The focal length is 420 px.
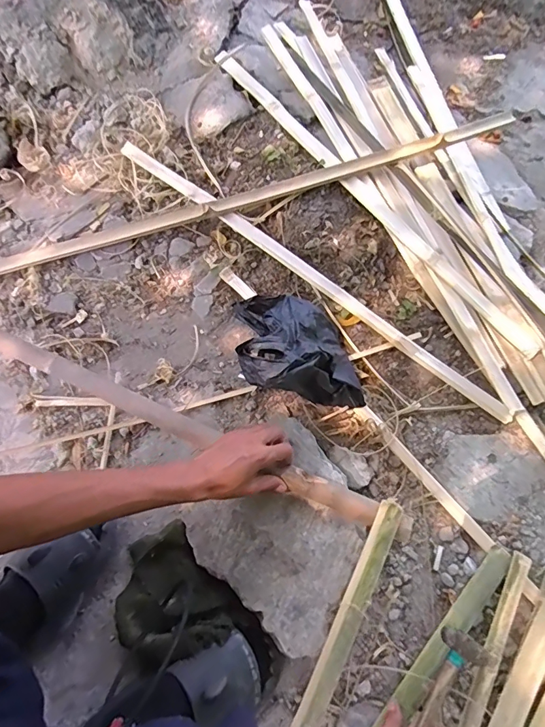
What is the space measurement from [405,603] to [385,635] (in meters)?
0.054

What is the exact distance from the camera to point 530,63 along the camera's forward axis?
1160mm

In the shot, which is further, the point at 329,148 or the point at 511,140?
the point at 511,140

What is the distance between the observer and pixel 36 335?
31.71 inches

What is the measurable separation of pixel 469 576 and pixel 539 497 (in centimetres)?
18.1

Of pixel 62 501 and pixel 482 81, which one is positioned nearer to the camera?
pixel 62 501

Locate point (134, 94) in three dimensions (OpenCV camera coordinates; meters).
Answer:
(-0.294, -0.572, 0.903)

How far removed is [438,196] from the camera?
32.21 inches

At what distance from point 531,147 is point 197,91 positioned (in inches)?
31.50

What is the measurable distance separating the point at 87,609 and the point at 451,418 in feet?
2.168

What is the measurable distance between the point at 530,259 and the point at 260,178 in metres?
0.563

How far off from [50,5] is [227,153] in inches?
17.94

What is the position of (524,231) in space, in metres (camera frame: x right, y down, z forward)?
(0.516, -0.270, 0.869)

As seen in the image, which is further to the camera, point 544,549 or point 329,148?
point 329,148

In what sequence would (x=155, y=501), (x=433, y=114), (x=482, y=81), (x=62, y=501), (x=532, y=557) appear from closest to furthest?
(x=62, y=501) → (x=155, y=501) → (x=532, y=557) → (x=433, y=114) → (x=482, y=81)

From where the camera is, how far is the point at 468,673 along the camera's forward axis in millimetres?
609

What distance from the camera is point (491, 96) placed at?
1.086m

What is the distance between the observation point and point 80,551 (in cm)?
61.9

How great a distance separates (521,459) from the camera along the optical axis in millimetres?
714

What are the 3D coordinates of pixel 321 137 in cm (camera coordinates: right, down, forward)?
(10.2, -46.6, 87.6)

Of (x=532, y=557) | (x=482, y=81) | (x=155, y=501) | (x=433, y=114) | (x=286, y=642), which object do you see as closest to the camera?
(x=155, y=501)

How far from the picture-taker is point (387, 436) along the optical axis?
0.705m

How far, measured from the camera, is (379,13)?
120.4 cm
